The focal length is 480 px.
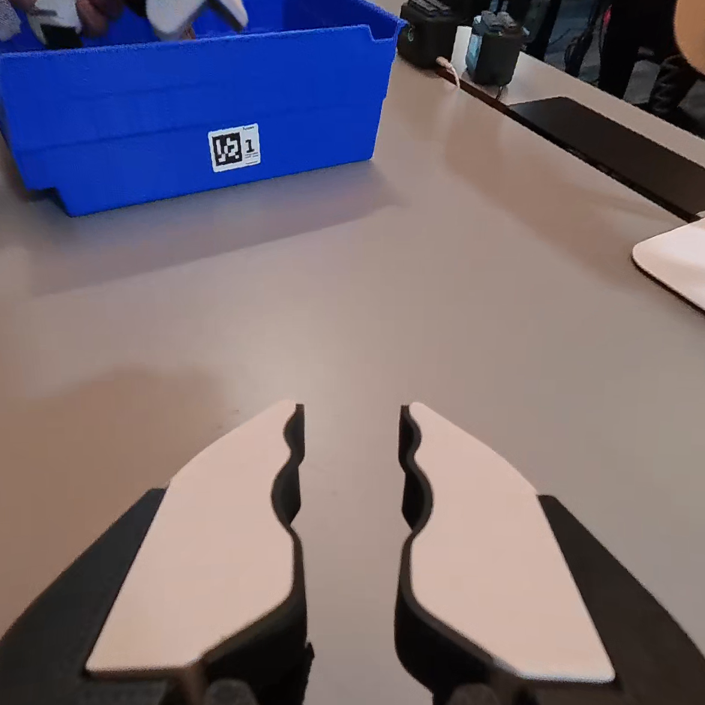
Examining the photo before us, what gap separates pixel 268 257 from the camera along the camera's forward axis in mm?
366

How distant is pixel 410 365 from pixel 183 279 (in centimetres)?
16.5

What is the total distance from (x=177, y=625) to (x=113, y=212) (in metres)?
0.39

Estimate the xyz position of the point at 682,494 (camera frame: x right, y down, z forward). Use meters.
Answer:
(0.172, 0.075, 0.240)

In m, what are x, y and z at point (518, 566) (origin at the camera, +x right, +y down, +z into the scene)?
(0.027, 0.036, 0.074)

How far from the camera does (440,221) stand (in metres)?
0.42

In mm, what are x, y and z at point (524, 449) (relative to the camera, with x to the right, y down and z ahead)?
(94, 54, 255)

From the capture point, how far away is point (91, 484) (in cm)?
22.2

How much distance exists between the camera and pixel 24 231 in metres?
0.37

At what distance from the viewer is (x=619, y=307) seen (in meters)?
0.35

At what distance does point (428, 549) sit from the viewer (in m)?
0.08

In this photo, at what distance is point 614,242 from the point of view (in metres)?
0.41

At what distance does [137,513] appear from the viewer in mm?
85

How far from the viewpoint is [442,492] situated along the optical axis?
0.302ft
